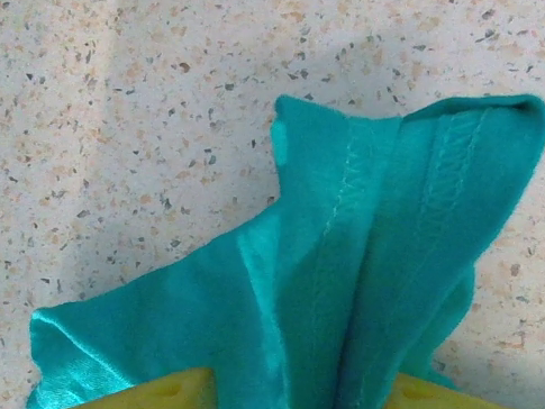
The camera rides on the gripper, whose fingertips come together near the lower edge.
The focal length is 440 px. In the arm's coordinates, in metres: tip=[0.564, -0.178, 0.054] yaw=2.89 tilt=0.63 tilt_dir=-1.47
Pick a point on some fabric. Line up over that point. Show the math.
Fabric: at (336, 291)
Where the gripper would land: (320, 362)
Offset right in the image ~ 0.011 m
Offset up in the image ~ 0.021 m
Image right, in the arm's axes = (cos(yaw), sin(yaw)) = (cos(2.89), sin(2.89)) = (-0.969, 0.249)
Image up, in the arm's axes = (-sin(yaw), cos(yaw)) = (-0.249, -0.969)
Move = offset right * image right + offset up * image up = 0.011 * (-0.969, 0.249) + 0.021 * (-0.249, -0.969) = (-0.016, -0.018) m
Goal = tip + move = (0.564, -0.178) + (-0.016, -0.018) = (0.548, -0.196) m
Length of the move = sqrt((-0.016)**2 + (-0.018)**2) = 0.024 m
Lined up to begin with (within 0.02 m)? 0.024 >= 0.02, so no
